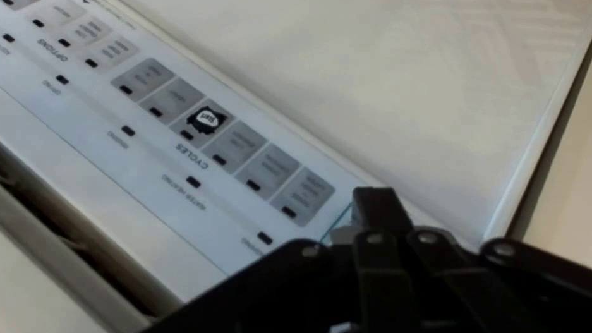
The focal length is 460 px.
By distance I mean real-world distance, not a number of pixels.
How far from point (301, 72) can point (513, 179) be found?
0.125 meters

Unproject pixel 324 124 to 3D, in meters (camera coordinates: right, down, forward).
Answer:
(0.014, -0.020, 0.224)

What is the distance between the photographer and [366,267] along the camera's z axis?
109mm

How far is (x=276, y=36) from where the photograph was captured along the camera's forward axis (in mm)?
265

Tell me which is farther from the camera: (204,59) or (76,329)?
(204,59)

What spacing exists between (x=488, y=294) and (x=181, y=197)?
0.118 meters

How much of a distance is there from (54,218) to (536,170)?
10.12 inches

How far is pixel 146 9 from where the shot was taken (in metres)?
0.245

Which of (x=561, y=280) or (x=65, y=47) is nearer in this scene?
(x=561, y=280)

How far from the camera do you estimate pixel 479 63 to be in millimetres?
317

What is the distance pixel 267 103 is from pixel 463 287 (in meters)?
0.144

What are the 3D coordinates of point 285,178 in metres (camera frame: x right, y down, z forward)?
(-0.004, 0.005, 0.192)

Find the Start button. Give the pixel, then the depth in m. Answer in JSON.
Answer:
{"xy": [203, 121], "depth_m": 0.201}

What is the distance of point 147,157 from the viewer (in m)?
0.186

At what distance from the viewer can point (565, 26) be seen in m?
0.409

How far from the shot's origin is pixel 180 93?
208 millimetres

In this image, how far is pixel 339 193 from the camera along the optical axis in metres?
0.193

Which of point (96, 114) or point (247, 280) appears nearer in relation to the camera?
point (247, 280)
